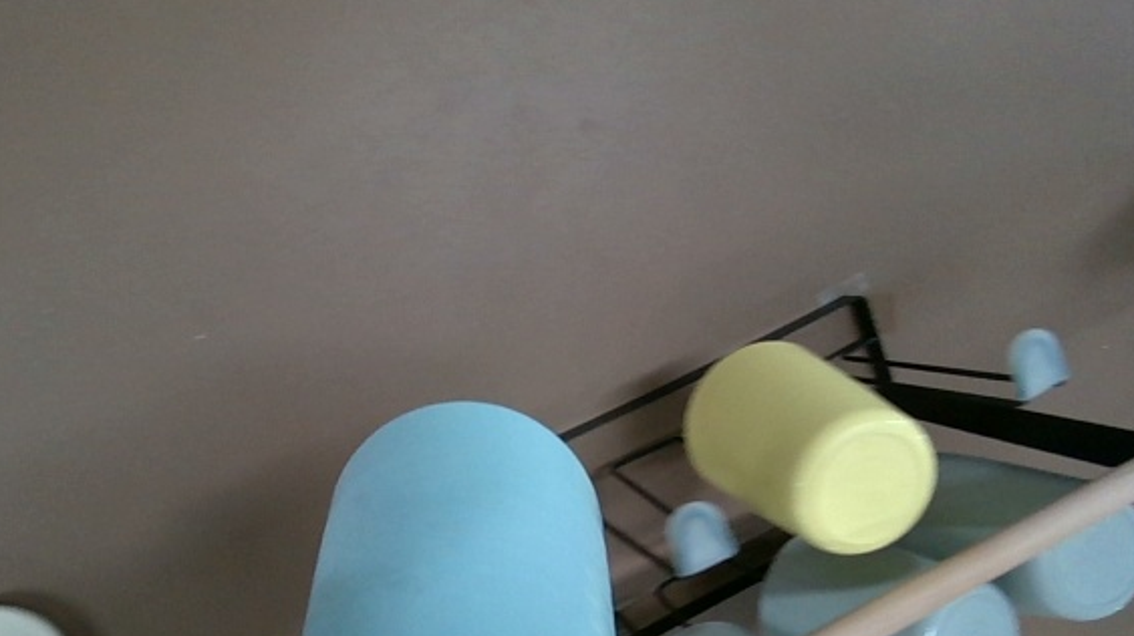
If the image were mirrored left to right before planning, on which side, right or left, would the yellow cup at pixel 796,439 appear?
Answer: Left.
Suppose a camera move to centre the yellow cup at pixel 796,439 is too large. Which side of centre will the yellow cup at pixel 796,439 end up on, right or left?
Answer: Left.
